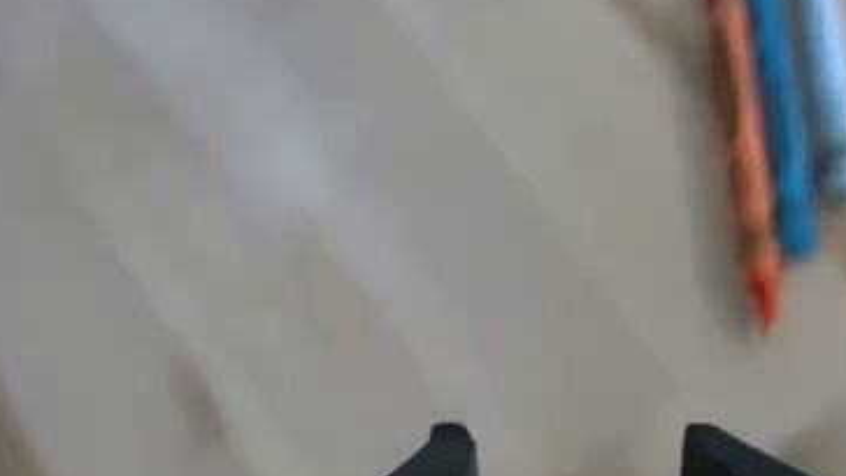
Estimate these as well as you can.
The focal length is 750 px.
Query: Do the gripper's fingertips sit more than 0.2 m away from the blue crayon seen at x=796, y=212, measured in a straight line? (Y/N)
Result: N
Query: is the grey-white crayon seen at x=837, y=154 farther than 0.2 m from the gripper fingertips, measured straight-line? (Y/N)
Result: N
